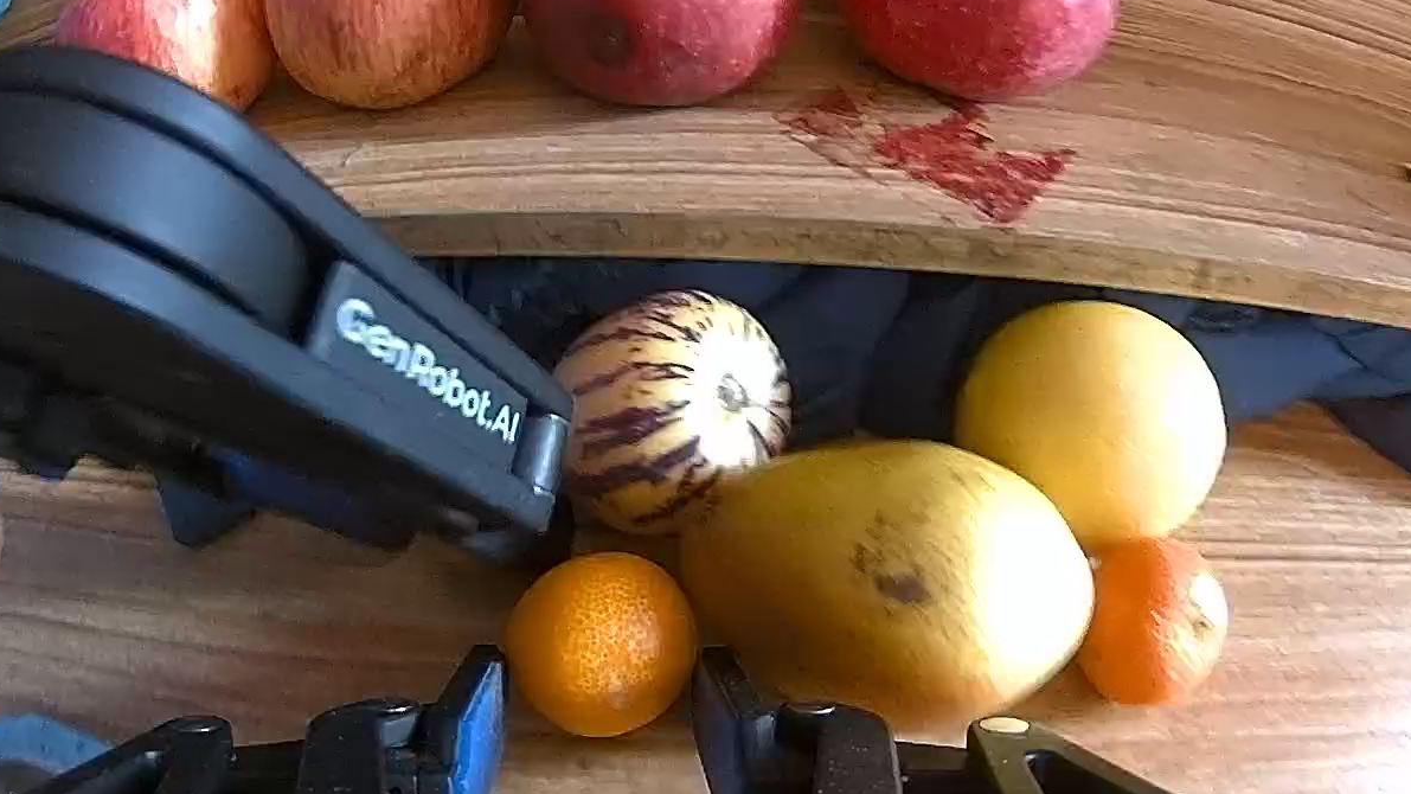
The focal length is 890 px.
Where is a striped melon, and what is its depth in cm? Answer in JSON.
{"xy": [679, 385], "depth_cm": 16.8}
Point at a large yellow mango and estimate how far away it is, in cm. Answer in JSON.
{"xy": [916, 583], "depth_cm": 13.0}
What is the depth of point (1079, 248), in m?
0.16
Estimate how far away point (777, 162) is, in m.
0.18
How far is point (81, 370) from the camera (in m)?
0.08
